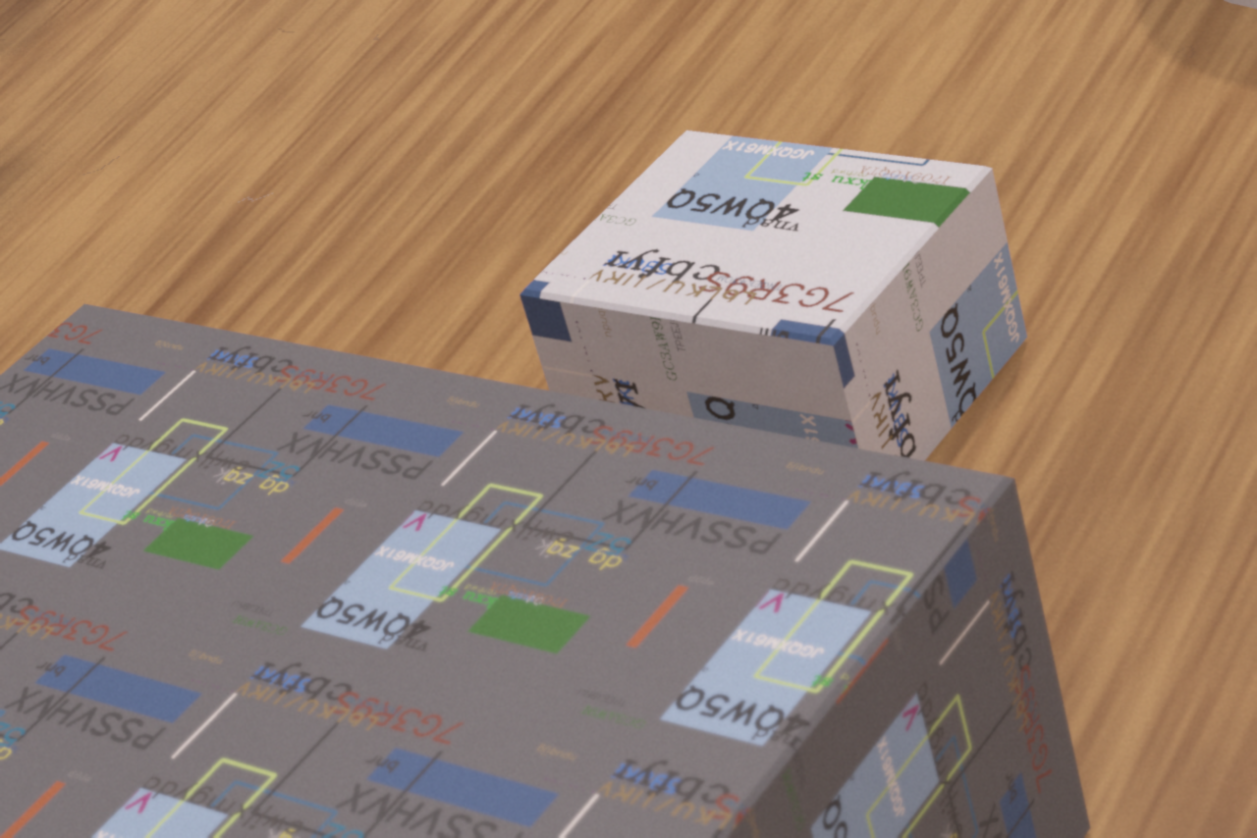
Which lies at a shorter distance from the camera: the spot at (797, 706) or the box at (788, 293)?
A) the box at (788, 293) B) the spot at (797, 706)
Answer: B) the spot at (797, 706)
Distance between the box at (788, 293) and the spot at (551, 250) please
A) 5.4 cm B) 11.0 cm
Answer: B) 11.0 cm
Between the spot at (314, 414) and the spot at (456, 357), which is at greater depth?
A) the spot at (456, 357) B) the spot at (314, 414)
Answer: A) the spot at (456, 357)
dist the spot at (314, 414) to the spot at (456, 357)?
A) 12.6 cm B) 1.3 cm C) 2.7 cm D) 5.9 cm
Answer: A) 12.6 cm
